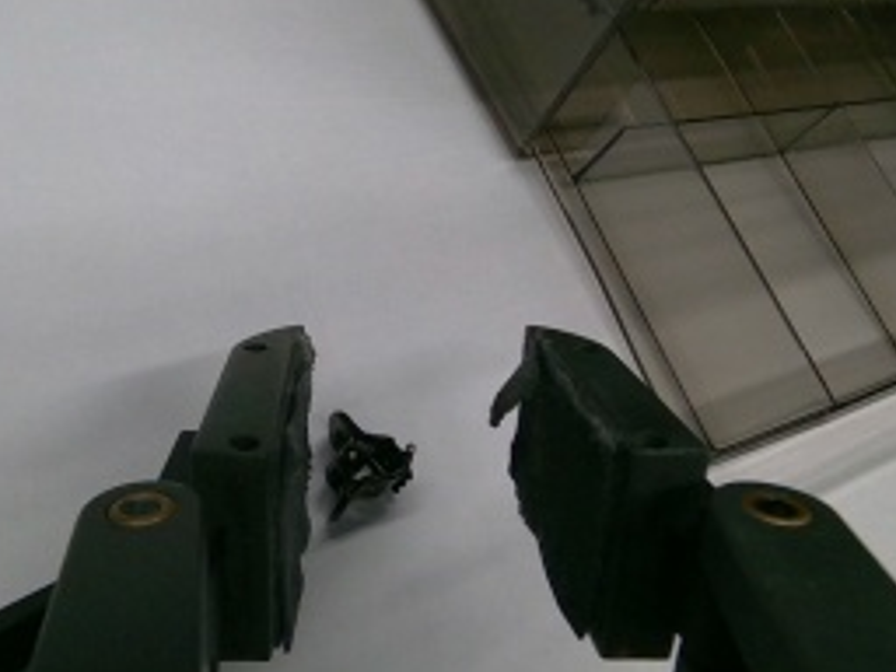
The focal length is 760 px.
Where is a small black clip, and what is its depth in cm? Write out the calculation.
Position in the image: (372, 463)
Edge pixels: (327, 466), (411, 472)
Size in the image = √((411 - 327)² + (472 - 466)²) = 84 px
Actual size ≈ 1.3 cm
Depth = focal length × actual size / size in the image = 760 × 1.3 / 84 = 11.8 cm
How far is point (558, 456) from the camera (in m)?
0.09
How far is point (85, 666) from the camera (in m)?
0.05
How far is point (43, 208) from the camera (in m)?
0.12
